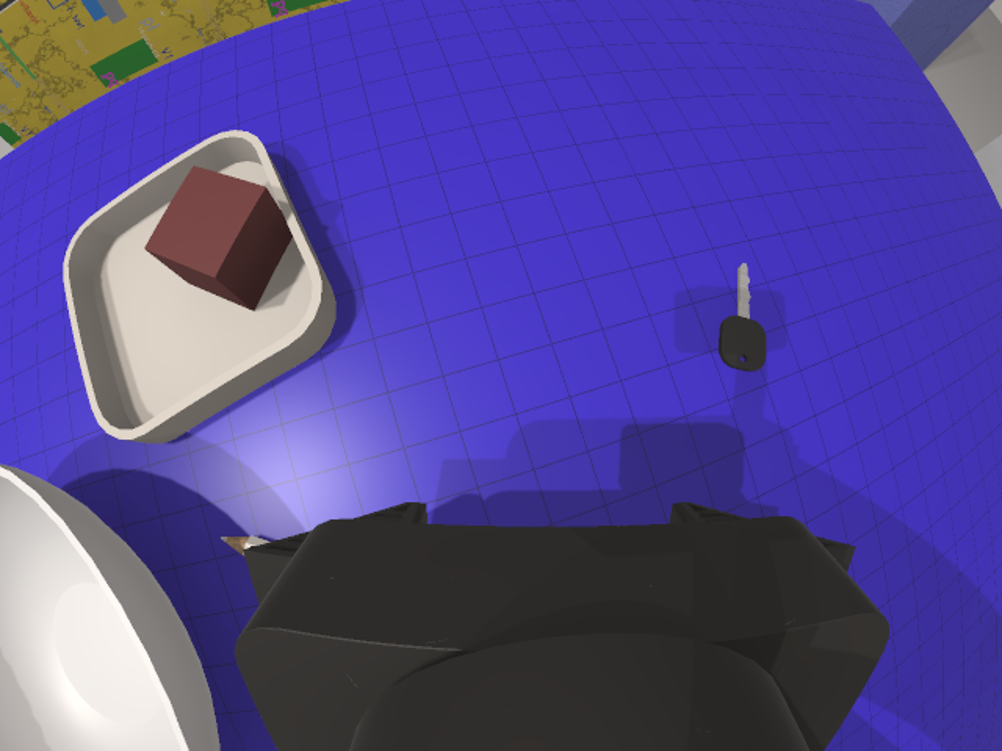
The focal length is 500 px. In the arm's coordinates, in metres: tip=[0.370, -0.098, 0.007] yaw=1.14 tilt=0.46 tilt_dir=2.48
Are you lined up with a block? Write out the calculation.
Block: pixel (223, 237)
Where the gripper would land: (529, 507)
Offset right in the picture ≈ -0.122 m
Offset up in the picture ≈ 0.095 m
Picture right, in the arm's axes = (cos(yaw), sin(yaw)) = (cos(1.14), sin(1.14)) = (0.418, 0.909)
Picture up, in the arm's axes = (-sin(yaw), cos(yaw)) = (-0.909, 0.418)
Move = offset right * picture right + offset up * picture up = -0.122 * (0.418, 0.909) + 0.095 * (-0.909, 0.418) = (-0.137, -0.071) m
New position = tip + move = (0.370, -0.098) + (-0.137, -0.071) = (0.233, -0.169) m
Distance to move = sqrt((-0.137)^2 + (-0.071)^2) = 0.154 m
Lined up (within 0.02 m)? 0.154 >= 0.02, so no
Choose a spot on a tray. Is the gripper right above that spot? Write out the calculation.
Tray: pixel (180, 323)
Where the gripper would land: (529, 507)
Offset right in the picture ≈ -0.160 m
Offset up in the picture ≈ 0.073 m
Picture right, in the arm's axes = (cos(yaw), sin(yaw)) = (cos(1.14), sin(1.14)) = (0.418, 0.909)
Picture up, in the arm's axes = (-sin(yaw), cos(yaw)) = (-0.909, 0.418)
Move = offset right * picture right + offset up * picture up = -0.160 * (0.418, 0.909) + 0.073 * (-0.909, 0.418) = (-0.133, -0.115) m
New position = tip + move = (0.370, -0.098) + (-0.133, -0.115) = (0.237, -0.213) m
Distance to move = sqrt((-0.133)^2 + (-0.115)^2) = 0.176 m
Lined up (within 0.02 m)? 0.176 >= 0.02, so no
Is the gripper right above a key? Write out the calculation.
Key: pixel (742, 332)
Where the gripper would land: (529, 507)
Offset right in the picture ≈ 0.101 m
Offset up in the picture ≈ 0.078 m
Picture right, in the arm's axes = (cos(yaw), sin(yaw)) = (cos(1.14), sin(1.14)) = (0.418, 0.909)
Picture up, in the arm's axes = (-sin(yaw), cos(yaw)) = (-0.909, 0.418)
Move = offset right * picture right + offset up * picture up = 0.101 * (0.418, 0.909) + 0.078 * (-0.909, 0.418) = (-0.029, 0.124) m
New position = tip + move = (0.370, -0.098) + (-0.029, 0.124) = (0.341, 0.026) m
Distance to move = sqrt((-0.029)^2 + 0.124^2) = 0.127 m
Lined up (within 0.02 m)? 0.127 >= 0.02, so no
